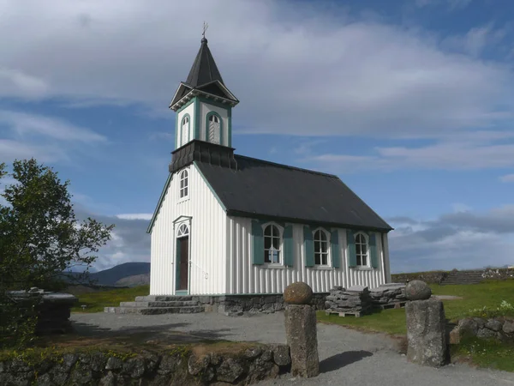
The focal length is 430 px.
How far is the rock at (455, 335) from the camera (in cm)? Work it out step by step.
Endpoints: (455, 326), (455, 344)
Physical span ≈ 38.5 cm
Span in pixels = 344 − 326 = 18 px
Depth = focal length × physical span ÷ span in pixels = 430 × 38.5 ÷ 18 = 919.7 cm
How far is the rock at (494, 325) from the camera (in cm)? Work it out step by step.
Endpoints: (485, 325), (502, 325)
Physical span ≈ 36.8 cm
Span in pixels = 502 − 485 = 17 px
Depth = focal length × physical span ÷ span in pixels = 430 × 36.8 ÷ 17 = 930.8 cm
